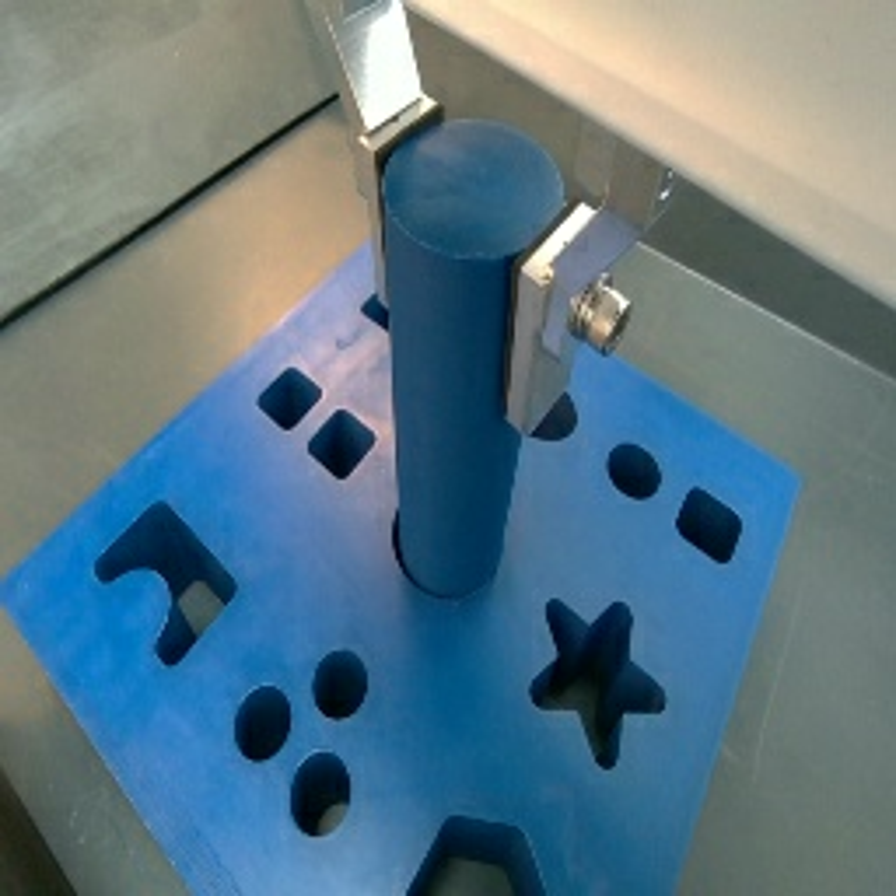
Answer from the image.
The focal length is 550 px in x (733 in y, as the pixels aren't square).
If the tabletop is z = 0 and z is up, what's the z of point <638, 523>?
about 4.9cm

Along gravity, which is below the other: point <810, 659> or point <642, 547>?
point <810, 659>

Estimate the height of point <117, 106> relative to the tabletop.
about 4.1cm

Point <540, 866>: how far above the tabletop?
about 5.0cm

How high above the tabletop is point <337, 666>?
about 4.2cm

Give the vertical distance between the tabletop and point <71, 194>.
about 2.4cm

